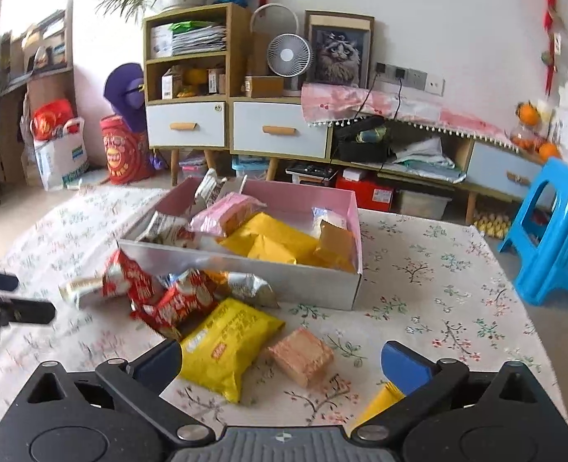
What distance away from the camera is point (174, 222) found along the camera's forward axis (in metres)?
0.331

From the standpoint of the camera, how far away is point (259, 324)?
24.1cm

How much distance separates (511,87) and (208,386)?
1.579m

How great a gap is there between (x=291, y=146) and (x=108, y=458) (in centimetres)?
117.5

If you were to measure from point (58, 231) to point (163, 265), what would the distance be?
27.9 cm

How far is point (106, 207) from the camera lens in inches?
18.96

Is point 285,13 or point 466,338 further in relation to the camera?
point 285,13

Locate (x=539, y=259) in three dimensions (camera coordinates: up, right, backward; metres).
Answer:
(-0.061, 0.828, -0.740)

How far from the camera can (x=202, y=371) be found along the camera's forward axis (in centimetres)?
20.4

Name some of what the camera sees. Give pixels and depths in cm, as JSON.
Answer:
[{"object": "pale wafer block", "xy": [302, 355], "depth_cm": 21.7}, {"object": "yellow packet", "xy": [228, 347], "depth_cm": 21.5}]

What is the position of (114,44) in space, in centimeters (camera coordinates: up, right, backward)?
(106.6, -91.8, -127.5)

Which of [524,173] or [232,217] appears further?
[524,173]

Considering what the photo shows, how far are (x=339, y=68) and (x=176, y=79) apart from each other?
0.693 meters

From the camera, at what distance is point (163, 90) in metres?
1.148

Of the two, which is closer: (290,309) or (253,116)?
(290,309)

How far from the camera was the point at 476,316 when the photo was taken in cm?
28.5

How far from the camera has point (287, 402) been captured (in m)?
0.201

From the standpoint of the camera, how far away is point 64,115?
1.307 metres
